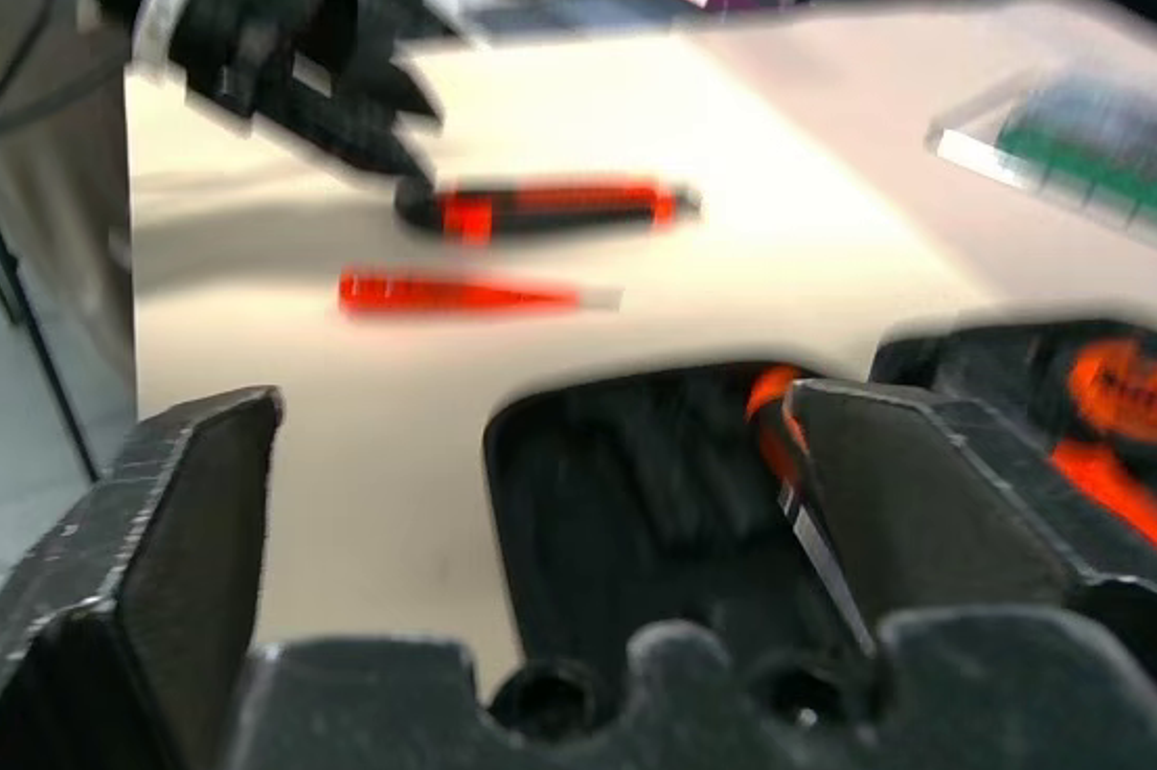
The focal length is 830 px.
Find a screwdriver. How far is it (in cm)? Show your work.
Pixel: (475, 214)
Edges: (396, 210), (680, 213)
Span in the image = √((680 - 396)² + (213 - 210)²) = 284 px
True span ≈ 14.3 cm
Depth = focal length · true span / span in the image = 830 · 14.3 / 284 = 41.8 cm
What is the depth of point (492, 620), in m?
0.247
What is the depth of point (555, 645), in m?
0.223
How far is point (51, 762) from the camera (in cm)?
5.6
